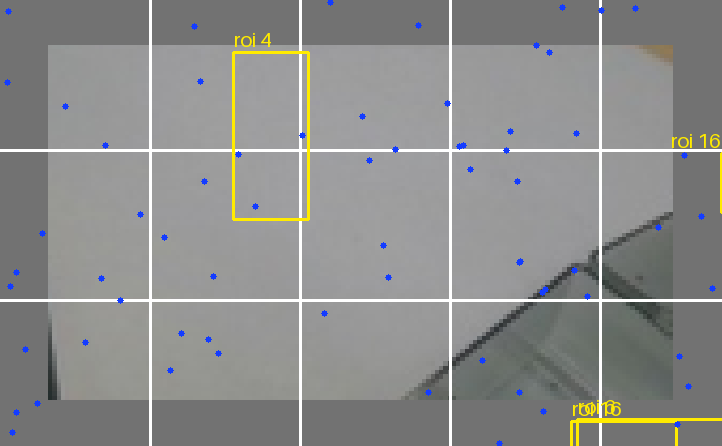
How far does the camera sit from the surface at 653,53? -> About 42.3 centimetres.
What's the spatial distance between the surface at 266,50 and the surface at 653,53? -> 20.8 centimetres or so.
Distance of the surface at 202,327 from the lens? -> Its depth is about 29.1 centimetres.
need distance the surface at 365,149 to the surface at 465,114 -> ~5.6 centimetres
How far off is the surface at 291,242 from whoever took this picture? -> About 32.2 centimetres.
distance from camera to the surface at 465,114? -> 38.5 centimetres, roughly.
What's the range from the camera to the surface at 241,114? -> I'd say 37.9 centimetres.
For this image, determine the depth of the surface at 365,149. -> About 36.5 centimetres from the camera.
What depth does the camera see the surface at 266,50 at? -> Close to 41.7 centimetres.
